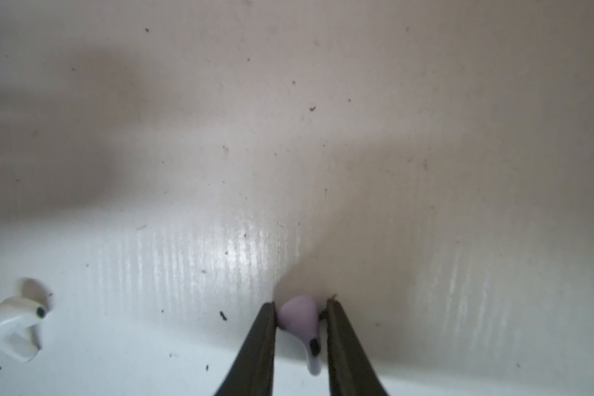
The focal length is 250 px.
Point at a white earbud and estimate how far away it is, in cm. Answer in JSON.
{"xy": [18, 312], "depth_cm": 10.3}
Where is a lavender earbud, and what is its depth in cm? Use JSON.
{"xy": [297, 314], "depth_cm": 9.4}
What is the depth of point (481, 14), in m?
0.076
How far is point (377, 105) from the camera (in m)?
0.083
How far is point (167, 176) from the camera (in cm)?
9.4
